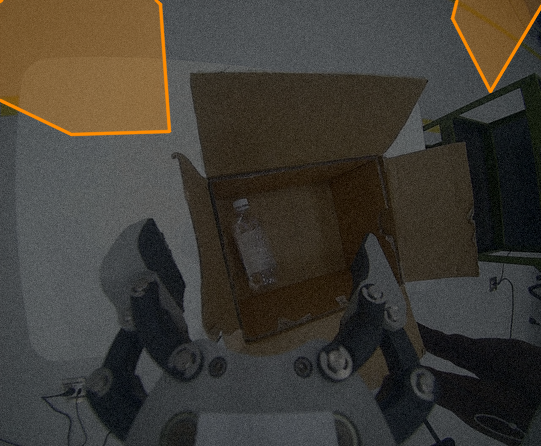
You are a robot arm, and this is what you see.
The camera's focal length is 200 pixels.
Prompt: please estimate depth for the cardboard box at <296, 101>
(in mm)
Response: 219 mm

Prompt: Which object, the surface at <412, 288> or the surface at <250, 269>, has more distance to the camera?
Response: the surface at <412, 288>

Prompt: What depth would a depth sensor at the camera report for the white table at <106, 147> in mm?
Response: 378 mm

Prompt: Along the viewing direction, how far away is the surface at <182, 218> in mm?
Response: 413 mm

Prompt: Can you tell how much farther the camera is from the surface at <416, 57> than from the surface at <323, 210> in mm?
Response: 998 mm

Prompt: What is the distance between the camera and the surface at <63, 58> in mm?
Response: 357 mm

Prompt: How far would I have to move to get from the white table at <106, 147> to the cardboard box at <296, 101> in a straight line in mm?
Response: 378 mm

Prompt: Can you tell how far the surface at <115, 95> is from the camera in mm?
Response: 383 mm

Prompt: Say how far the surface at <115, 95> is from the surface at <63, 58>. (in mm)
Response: 133 mm

